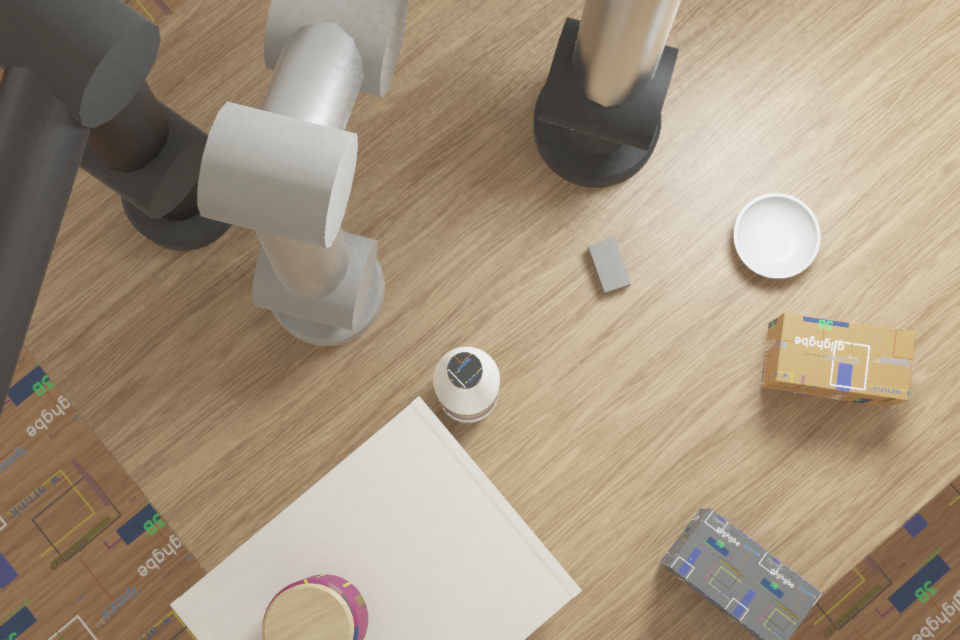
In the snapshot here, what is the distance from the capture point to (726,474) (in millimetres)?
1409

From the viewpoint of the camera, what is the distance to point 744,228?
1434mm

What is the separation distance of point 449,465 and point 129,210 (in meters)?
0.464

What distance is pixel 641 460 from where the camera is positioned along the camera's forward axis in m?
1.411

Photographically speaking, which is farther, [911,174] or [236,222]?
[911,174]

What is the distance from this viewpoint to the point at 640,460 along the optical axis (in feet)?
4.629

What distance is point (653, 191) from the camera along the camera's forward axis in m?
1.447

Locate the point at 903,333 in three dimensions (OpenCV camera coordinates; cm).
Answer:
(40.1, 1.3, 134.9)

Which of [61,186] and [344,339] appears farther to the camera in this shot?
[344,339]

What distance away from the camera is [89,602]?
2079 millimetres

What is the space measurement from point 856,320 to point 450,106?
1.524ft

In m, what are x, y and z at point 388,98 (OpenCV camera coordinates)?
(-0.094, -0.227, 1.462)

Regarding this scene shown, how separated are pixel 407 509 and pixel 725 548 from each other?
1.102 feet

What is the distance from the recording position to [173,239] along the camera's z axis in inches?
55.41

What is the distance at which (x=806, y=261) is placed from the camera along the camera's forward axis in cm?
141.9

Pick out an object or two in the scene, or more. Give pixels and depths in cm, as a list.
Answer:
- bowl [777,235]: 143.7 cm
- bottle [467,384]: 119.0 cm

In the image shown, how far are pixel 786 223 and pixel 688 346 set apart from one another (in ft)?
0.526

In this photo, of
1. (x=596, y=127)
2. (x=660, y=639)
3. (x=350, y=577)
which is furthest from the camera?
(x=660, y=639)
